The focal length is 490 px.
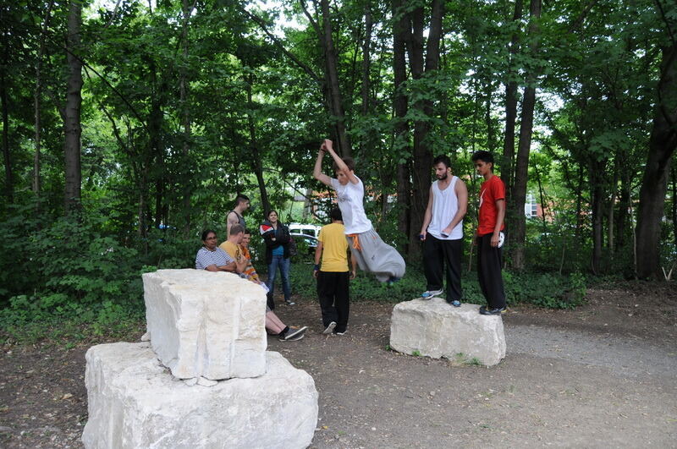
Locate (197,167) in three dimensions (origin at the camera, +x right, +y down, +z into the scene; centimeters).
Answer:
(-275, -111, 962)

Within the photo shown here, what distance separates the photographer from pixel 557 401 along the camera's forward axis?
4586 millimetres

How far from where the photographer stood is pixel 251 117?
1231 centimetres

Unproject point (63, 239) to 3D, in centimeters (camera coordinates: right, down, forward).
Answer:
(-422, 23, 758)

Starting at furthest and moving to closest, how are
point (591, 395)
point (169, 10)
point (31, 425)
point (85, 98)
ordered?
point (85, 98) > point (169, 10) > point (591, 395) > point (31, 425)

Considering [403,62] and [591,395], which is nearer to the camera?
[591,395]

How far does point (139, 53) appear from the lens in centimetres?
877

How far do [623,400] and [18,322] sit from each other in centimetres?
733

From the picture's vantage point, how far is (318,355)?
580cm

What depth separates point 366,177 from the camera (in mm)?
10523

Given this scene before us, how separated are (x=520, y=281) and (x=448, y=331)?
198 inches

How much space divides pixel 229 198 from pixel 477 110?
6.55m

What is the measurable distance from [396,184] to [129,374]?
29.5 feet

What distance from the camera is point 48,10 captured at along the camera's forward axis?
849 centimetres

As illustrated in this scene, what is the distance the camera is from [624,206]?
43.6ft

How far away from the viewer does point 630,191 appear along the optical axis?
12.1 meters

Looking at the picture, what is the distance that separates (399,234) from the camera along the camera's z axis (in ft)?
35.5

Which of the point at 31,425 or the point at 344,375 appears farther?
the point at 344,375

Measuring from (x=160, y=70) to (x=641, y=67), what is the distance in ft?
34.0

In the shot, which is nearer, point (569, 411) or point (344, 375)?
point (569, 411)

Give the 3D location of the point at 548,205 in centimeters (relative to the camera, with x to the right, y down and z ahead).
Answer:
(658, -61, 1544)

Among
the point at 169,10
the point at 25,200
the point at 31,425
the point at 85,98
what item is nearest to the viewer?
the point at 31,425

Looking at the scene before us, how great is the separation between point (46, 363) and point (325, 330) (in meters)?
3.31
